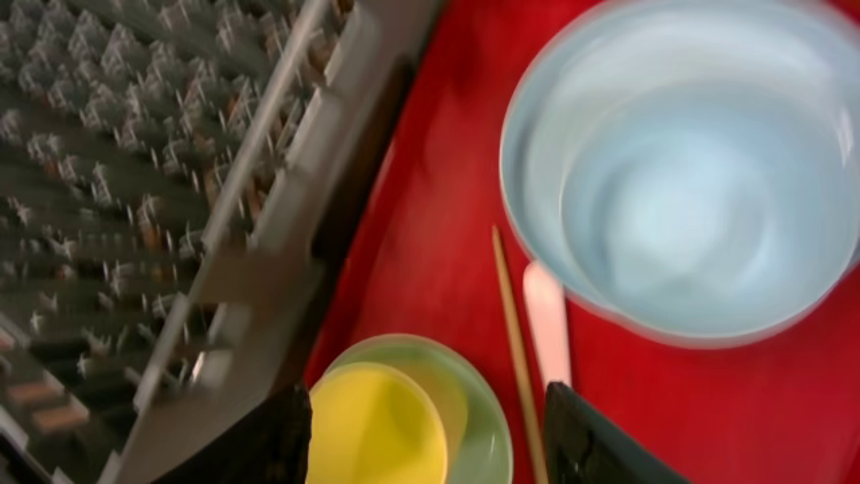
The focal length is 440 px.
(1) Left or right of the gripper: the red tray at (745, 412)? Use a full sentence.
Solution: In the photo, the red tray at (745, 412) is found to the right of the gripper.
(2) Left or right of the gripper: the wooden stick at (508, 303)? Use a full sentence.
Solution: In the photo, the wooden stick at (508, 303) is found to the right of the gripper.
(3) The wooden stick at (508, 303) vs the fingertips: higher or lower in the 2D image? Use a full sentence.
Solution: In the 2D image, the wooden stick at (508, 303) appears higher than the fingertips.
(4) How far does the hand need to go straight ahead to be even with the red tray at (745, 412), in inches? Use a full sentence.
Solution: Depth-wise, along the approach, the red tray at (745, 412) lies in front of the fingers by 3.8 in.
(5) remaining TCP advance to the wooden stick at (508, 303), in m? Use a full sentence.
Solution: The gripper's remaining advance to be level with the wooden stick at (508, 303) is 0.154 m.
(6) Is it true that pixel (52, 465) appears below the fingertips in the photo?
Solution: Yes.
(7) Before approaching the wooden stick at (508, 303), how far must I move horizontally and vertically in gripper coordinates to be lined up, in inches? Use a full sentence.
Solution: The alignment correction needed for the wooden stick at (508, 303) in the gripper's frame is 1.9 in right and 2.9 in down.
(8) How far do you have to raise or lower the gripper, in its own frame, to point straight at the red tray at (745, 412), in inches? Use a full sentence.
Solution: The TCP, moving up or down in the gripper frame to center on the red tray at (745, 412), needs to go 4.1 in down.
